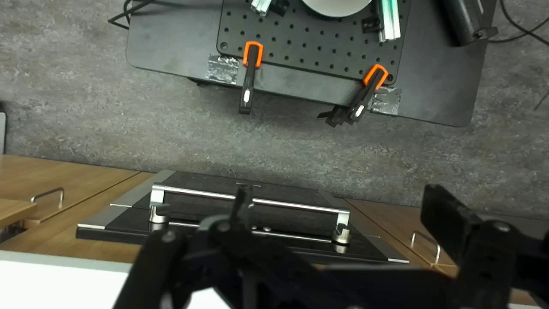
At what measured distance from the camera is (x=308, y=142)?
4.241 feet

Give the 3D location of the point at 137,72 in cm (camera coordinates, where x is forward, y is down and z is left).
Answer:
(124.1, -32.7, 54.6)

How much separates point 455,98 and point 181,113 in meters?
1.00

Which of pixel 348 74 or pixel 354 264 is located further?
pixel 354 264

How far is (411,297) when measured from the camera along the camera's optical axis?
8.4cm

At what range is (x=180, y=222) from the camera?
619 mm

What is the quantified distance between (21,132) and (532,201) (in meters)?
2.10

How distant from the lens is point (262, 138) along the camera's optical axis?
4.228 ft

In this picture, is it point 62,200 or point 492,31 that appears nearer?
point 492,31

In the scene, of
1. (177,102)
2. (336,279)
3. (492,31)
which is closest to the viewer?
(336,279)

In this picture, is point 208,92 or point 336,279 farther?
point 208,92

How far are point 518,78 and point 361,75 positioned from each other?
45.36 inches

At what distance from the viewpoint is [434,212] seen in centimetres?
14.7

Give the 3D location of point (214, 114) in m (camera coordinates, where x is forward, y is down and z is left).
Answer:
(1.274, -0.167, 0.248)

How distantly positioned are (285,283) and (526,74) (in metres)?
1.62

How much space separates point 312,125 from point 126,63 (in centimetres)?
77.6

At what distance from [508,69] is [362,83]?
1.11 meters

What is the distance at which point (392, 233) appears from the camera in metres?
0.81

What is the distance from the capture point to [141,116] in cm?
126.1

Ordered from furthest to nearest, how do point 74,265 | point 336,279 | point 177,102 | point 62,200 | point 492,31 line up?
point 177,102 → point 62,200 → point 492,31 → point 74,265 → point 336,279

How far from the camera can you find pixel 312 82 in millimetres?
534

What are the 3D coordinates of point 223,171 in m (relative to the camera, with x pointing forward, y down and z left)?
(1.301, 0.068, 0.216)

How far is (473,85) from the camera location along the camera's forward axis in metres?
0.56
